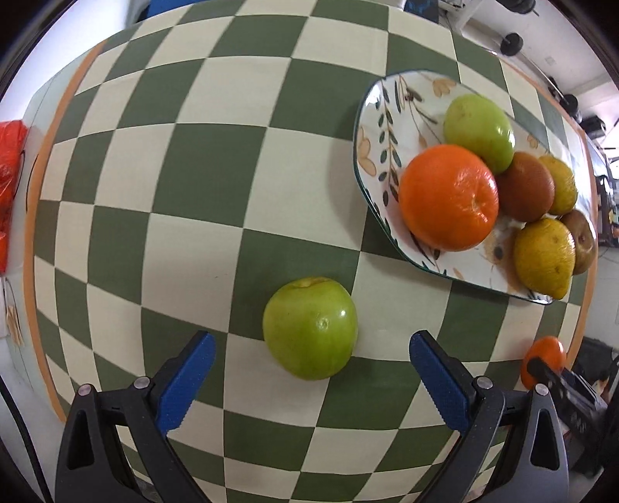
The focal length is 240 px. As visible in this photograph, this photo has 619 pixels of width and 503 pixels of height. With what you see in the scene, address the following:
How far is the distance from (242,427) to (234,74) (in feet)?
0.972

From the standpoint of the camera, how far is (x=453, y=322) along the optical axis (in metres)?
0.162

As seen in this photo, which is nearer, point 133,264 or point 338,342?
point 338,342

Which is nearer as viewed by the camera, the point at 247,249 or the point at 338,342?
the point at 338,342

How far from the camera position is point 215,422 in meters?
0.163

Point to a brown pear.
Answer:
(584, 240)

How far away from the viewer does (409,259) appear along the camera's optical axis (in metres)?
0.127

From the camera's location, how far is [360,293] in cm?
15.7

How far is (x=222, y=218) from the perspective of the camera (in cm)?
15.0

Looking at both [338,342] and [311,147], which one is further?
[311,147]

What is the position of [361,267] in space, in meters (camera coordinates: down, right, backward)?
(0.003, 0.033, -0.156)

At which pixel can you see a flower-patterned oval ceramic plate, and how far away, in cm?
[377,128], 13.1 cm

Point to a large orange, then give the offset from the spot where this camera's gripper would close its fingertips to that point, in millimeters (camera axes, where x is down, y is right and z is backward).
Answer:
(449, 197), offset (-66, 67, 32)

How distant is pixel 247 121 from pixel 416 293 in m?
0.175

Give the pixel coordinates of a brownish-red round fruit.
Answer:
[524, 186]

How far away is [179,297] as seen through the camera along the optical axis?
0.153m

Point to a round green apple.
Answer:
(310, 327)

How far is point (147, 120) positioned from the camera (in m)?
0.140

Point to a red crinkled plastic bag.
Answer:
[12, 182]

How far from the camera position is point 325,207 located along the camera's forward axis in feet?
0.498

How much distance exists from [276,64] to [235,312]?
19.6 centimetres

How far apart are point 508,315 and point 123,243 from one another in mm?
347

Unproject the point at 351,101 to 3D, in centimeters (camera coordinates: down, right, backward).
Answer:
(-12.1, 3.0, -14.6)
